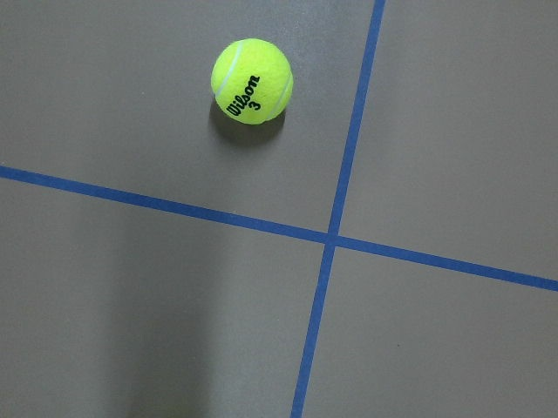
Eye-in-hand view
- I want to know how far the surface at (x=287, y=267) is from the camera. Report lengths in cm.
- 36.9 centimetres
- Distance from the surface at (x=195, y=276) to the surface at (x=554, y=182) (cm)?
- 35.3 centimetres
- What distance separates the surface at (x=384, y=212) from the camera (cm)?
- 37.7 centimetres
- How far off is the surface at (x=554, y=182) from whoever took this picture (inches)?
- 15.3 inches
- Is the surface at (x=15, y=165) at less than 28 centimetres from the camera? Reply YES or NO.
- NO
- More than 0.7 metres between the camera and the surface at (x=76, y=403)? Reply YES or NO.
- NO
